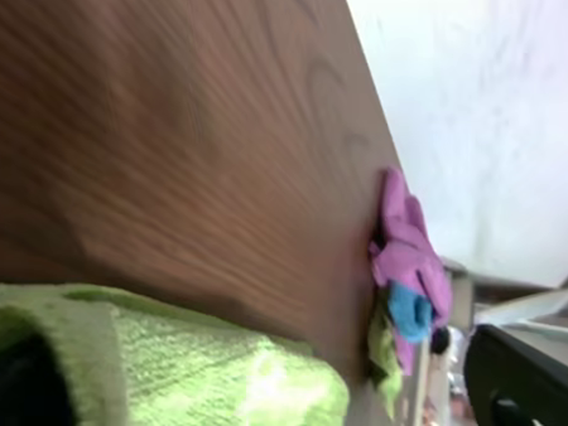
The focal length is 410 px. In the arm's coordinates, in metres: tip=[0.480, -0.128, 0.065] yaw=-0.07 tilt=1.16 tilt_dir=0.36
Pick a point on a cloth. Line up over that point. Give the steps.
Cloth: pixel (408, 264)
Where the gripper would land: (54, 299)
Gap right in the image ≈ 0.410 m
Gap up in the image ≈ -0.062 m, after correcting for the viewing angle (in raw pixels, the point is above the landing spot)
Image right, in the arm's axes = (cos(yaw), sin(yaw)) = (cos(-0.07), sin(-0.07)) = (0.998, -0.070)
Image up, in the arm's axes = (-sin(yaw), cos(yaw)) = (0.070, 0.998)
Move = gap right · image right + gap up · image up = 0.410 · (0.998, -0.070) + (-0.062) · (0.070, 0.998) = (0.405, -0.091) m
Target = tip + move = (0.480, -0.128) + (0.405, -0.091) = (0.885, -0.219) m
Distance to move = √(0.405² + (-0.091)²) = 0.415 m
Already lined up (within 0.02 m)? 0.415 ≥ 0.02, so no
